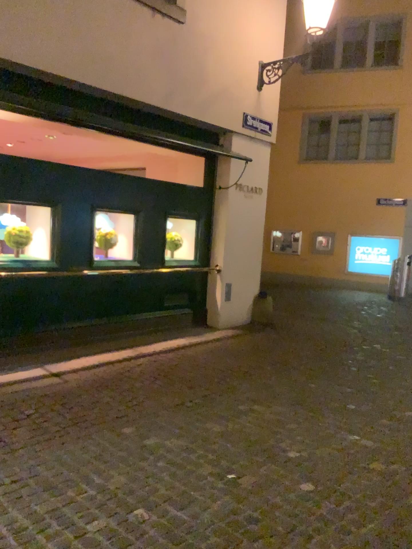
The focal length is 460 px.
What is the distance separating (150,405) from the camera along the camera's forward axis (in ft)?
13.2

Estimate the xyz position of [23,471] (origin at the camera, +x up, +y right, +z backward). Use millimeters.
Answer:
(-1264, -1128, -2861)

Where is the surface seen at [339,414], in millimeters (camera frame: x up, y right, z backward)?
(-1263, 1162, -3998)

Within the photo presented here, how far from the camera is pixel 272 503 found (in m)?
2.62

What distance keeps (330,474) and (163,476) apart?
1.08 metres

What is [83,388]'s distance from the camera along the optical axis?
14.2 ft

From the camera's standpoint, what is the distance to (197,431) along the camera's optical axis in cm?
355

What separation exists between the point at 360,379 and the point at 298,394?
906 mm

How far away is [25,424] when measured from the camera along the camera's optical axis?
11.5 feet

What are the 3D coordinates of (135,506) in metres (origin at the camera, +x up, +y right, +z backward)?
(-1.31, -0.39, -2.54)

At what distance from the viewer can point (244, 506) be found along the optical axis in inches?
102

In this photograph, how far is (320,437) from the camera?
11.5 feet

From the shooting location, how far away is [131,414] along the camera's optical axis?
382 centimetres

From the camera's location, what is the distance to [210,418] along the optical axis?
3.81 metres
